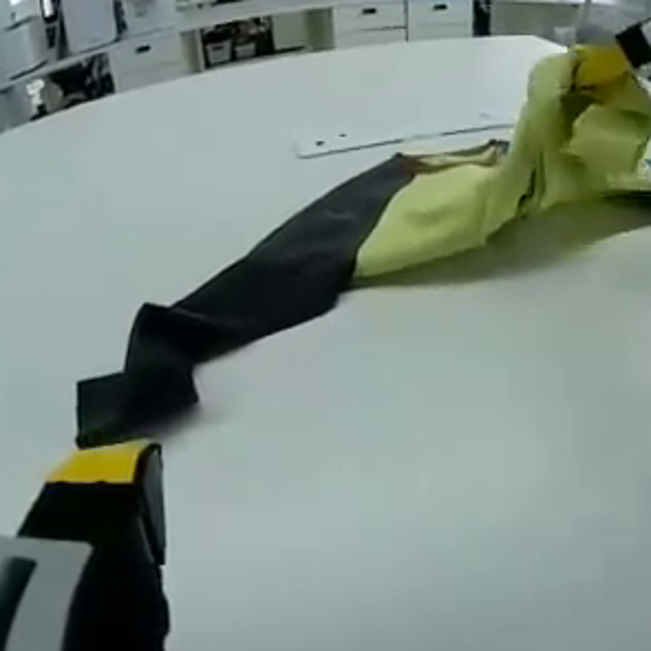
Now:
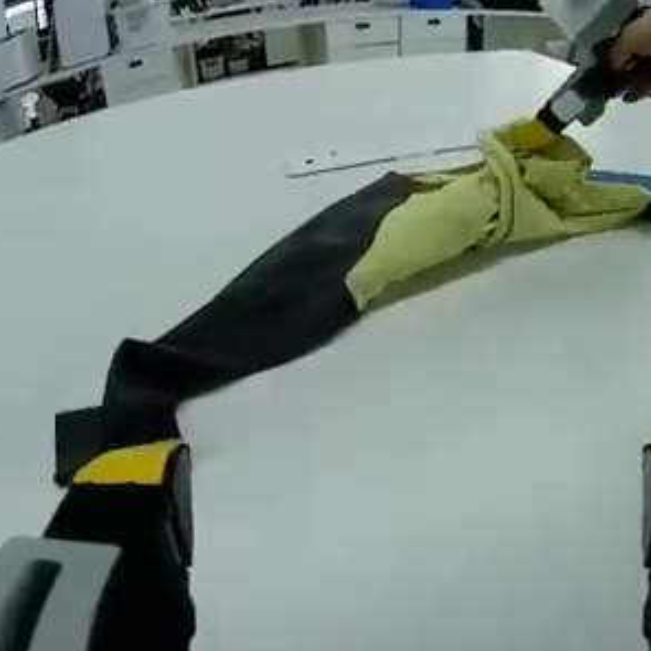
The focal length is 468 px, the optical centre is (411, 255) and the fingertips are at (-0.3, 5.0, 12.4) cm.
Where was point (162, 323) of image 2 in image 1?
[180, 290]
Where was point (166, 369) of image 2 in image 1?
[184, 333]
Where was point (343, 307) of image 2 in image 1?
[354, 278]
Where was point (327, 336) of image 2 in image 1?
[339, 304]
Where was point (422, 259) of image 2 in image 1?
[430, 235]
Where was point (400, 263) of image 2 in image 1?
[410, 240]
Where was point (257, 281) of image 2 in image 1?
[272, 251]
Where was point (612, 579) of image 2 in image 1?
[613, 567]
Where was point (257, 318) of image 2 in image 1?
[271, 284]
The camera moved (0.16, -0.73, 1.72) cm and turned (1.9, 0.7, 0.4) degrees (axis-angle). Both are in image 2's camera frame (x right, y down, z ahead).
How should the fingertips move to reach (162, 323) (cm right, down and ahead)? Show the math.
In image 1: (180, 290)
Lens distortion: too large to triangulate
Depth ≈ 31.7 cm
Right of the camera ≈ -19.0 cm
Down from the camera ≈ 5.2 cm
From the fingertips = (right, down, depth) - fingertips = (-19.0, 5.2, 31.7) - (-0.3, 5.0, 12.4) = (-18.7, 0.2, 19.3) cm
Between the fingers? no
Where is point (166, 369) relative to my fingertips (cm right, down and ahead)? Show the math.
In image 1: (184, 333)
Lens distortion: too large to triangulate
Depth ≈ 24.3 cm
Right of the camera ≈ -14.5 cm
Down from the camera ≈ 6.7 cm
From the fingertips = (right, down, depth) - fingertips = (-14.5, 6.7, 24.3) - (-0.3, 5.0, 12.4) = (-14.2, 1.7, 11.9) cm
Between the fingers? no
